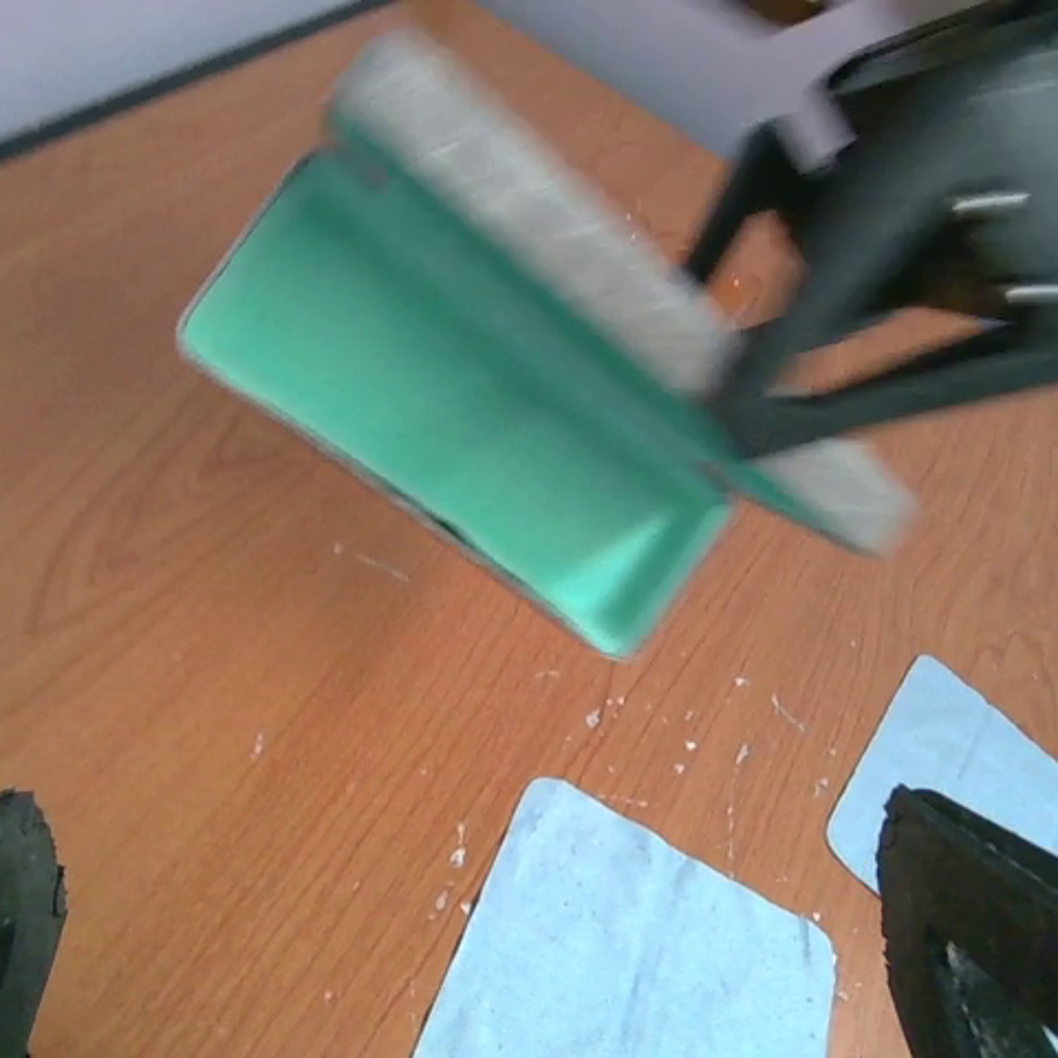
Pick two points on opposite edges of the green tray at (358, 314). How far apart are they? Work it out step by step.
Physical size ≈ 15.9 cm
Edge pixels: (248, 232), (704, 554)
Size in pixels = √((704 - 248)² + (554 - 232)²) = 558 px
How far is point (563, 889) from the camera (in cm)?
30.5
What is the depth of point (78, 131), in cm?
45.5
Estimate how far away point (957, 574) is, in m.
0.470
